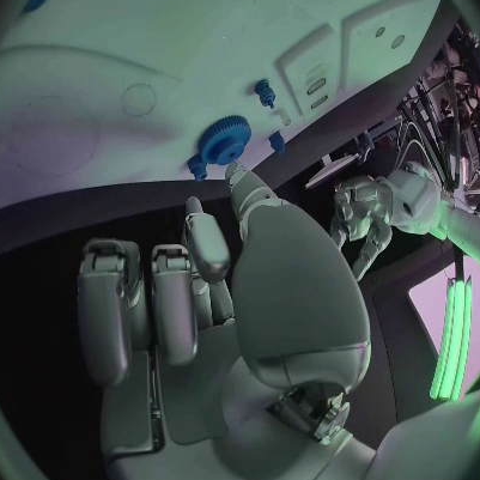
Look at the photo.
* **width of the blue gear near (224, 140):** 5.7 cm
* **the blue gear near (224, 140) z distance from camera:** 15.2 cm
